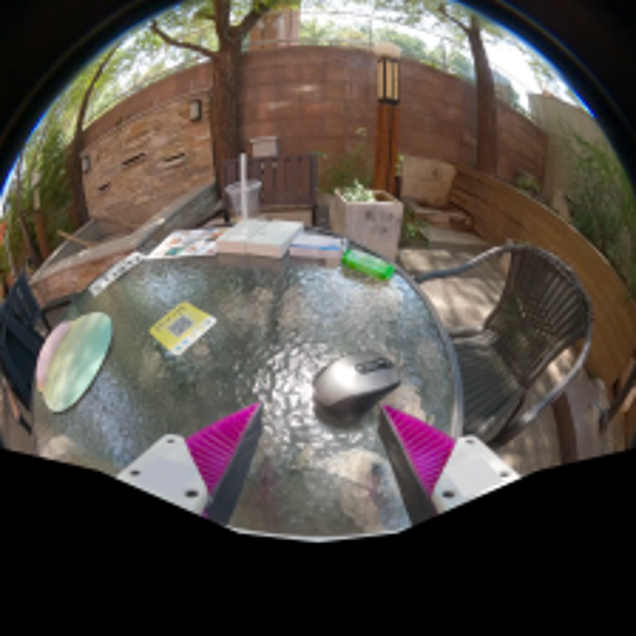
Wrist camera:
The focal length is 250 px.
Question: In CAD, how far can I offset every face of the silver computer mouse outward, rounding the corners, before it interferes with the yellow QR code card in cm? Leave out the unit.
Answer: 18

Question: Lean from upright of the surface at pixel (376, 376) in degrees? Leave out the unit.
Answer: 74

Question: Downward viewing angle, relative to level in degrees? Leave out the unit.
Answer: 43

